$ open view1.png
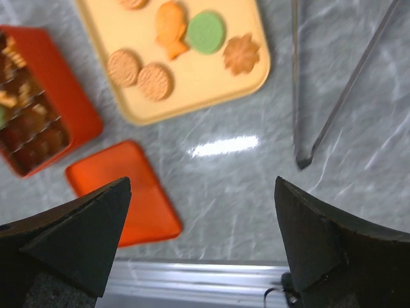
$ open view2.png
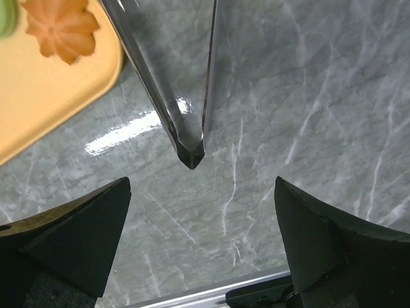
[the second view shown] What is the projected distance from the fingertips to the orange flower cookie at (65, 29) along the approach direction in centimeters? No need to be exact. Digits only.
7

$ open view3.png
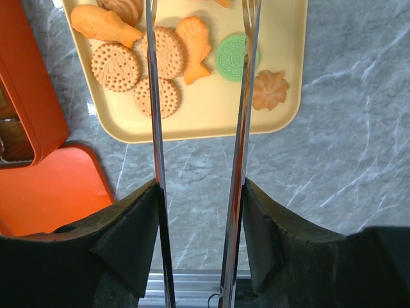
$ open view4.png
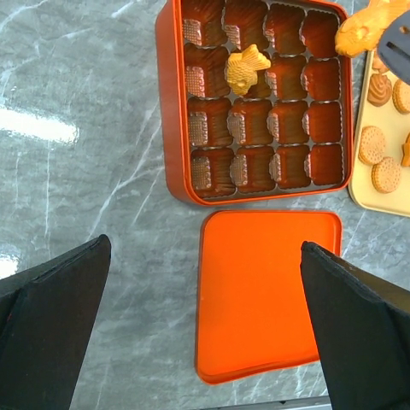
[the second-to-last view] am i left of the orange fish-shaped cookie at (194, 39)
No.

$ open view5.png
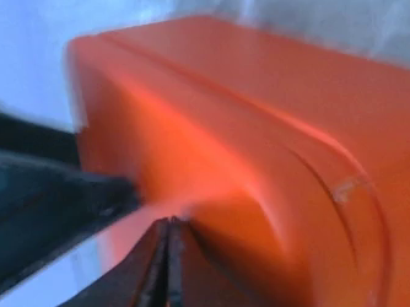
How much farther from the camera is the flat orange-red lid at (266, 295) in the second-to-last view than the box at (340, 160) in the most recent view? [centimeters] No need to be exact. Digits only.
28

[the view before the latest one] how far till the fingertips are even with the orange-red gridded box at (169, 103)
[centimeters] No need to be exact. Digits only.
17

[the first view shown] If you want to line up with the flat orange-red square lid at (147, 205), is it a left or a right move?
left

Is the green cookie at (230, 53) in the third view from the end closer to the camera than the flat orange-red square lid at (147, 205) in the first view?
Yes.

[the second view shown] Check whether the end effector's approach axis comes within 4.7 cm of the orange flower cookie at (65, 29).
No.

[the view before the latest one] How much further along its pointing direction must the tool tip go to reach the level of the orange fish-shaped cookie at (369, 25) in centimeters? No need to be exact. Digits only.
22

